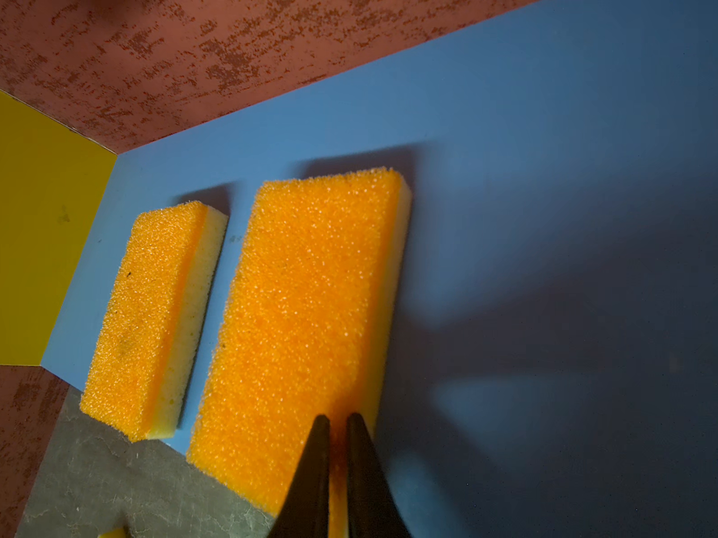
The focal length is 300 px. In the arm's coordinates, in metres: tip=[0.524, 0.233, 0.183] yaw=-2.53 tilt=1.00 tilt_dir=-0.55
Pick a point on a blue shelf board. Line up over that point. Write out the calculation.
Blue shelf board: at (514, 162)
Where the gripper would land: (358, 429)
Error right in the image ≈ 0.067 m
Error up in the image ≈ 0.082 m
Image right, in the arm's axes = (cos(yaw), sin(yaw)) = (cos(-2.53), sin(-2.53)) = (-0.819, -0.574)
Image up, in the arm's axes = (-sin(yaw), cos(yaw)) = (0.574, -0.819)
Move = error right · image right + error up · image up = 0.067 · (-0.819, -0.574) + 0.082 · (0.574, -0.819) = (-0.008, -0.106) m
Target = tip + move = (0.524, 0.233) + (-0.008, -0.106) = (0.516, 0.127) m
Distance to move = √((-0.008)² + (-0.106)²) = 0.106 m
Lined up already (within 0.02 m)? 0.106 ≥ 0.02, so no
